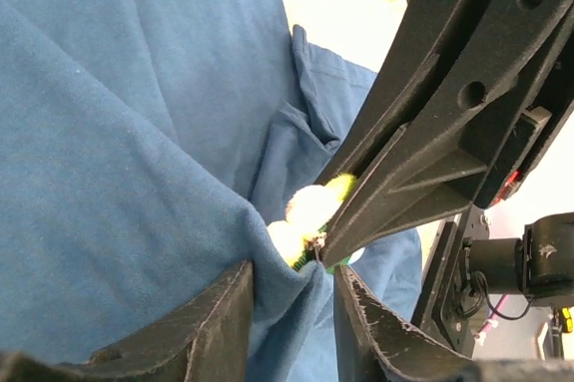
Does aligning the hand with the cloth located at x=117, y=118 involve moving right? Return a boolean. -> False
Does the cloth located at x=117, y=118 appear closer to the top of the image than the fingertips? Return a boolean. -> True.
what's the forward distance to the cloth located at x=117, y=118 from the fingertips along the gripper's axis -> Along where the gripper points, the separation between its tips and the cloth located at x=117, y=118 is 2.3 inches.
